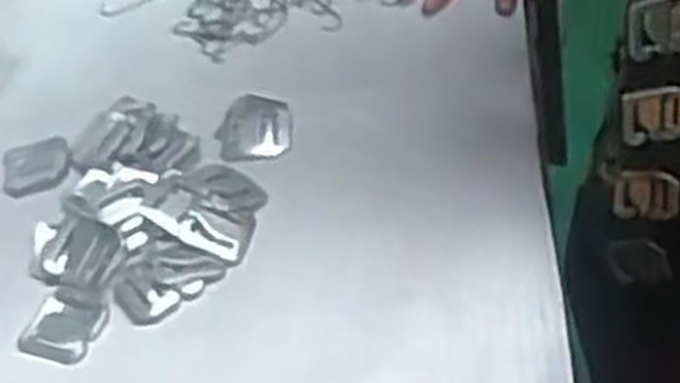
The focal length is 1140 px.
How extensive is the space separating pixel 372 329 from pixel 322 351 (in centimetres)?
2.8

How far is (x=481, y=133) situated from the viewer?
0.694 meters

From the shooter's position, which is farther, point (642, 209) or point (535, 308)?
point (642, 209)

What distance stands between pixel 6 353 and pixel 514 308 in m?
0.270

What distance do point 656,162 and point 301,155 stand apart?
0.221m

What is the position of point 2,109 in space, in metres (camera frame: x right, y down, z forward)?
(-0.217, -0.053, 0.763)

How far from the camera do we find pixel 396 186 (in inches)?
26.41

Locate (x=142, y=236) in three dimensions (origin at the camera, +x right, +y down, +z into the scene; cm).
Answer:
(-11.0, 2.5, 65.0)

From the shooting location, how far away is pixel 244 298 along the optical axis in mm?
621

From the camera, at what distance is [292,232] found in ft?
2.140

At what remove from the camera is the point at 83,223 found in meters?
0.661

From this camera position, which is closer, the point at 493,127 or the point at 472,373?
the point at 472,373

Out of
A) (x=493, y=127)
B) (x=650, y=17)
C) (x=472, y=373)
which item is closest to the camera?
(x=472, y=373)

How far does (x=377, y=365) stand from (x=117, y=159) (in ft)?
0.729

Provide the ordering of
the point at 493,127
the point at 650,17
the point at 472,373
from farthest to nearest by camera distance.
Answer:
the point at 493,127
the point at 650,17
the point at 472,373

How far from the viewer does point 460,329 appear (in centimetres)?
57.9

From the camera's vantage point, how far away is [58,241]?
662mm

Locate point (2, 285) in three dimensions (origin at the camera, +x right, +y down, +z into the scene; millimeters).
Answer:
(-187, 52, 655)

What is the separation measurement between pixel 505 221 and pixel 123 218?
8.51 inches

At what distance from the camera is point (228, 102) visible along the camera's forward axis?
73.6 centimetres

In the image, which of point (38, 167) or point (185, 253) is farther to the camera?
point (38, 167)

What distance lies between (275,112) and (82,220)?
0.138 m

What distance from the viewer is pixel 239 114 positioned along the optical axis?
2.384ft
